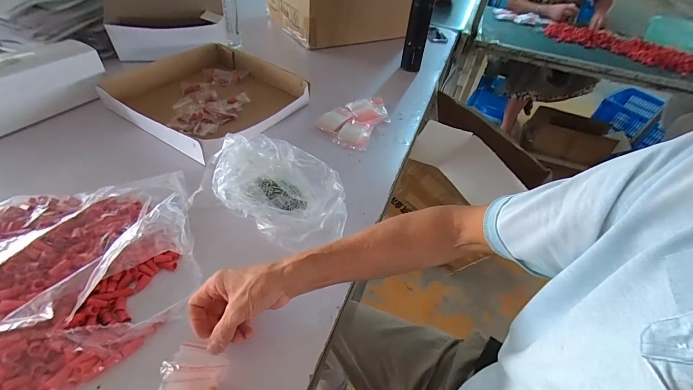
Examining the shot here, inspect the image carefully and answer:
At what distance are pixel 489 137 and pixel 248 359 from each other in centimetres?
121.1

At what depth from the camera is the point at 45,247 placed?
0.41 metres

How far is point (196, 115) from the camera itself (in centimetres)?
72.6

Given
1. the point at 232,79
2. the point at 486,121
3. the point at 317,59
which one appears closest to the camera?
the point at 232,79

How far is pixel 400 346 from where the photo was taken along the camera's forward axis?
0.51m

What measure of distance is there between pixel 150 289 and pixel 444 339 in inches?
18.41

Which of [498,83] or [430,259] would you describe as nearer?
[430,259]

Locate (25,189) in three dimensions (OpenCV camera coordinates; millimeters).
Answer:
(-689, -11, 662)

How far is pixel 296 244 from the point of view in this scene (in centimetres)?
49.1

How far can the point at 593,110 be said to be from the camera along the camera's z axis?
2290mm

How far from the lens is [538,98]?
2.01 m

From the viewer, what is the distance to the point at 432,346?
512 millimetres

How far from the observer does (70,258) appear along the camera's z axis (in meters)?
0.41

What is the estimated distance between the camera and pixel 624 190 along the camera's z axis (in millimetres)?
240

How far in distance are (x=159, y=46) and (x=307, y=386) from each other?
96.5cm

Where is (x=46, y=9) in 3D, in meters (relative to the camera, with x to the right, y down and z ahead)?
(-0.774, -0.479, 0.797)

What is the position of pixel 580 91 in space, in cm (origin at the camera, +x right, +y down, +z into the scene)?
(157.5, -69.6, 207.5)

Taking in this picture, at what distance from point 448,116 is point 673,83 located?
113.7 cm

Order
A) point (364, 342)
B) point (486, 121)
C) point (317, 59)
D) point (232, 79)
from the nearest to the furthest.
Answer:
point (364, 342) → point (232, 79) → point (317, 59) → point (486, 121)

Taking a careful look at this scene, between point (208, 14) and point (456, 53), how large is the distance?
3.774 feet

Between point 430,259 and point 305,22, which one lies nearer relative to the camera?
point 430,259

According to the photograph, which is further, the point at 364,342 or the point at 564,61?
the point at 564,61

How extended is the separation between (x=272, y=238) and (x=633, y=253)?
16.81 inches
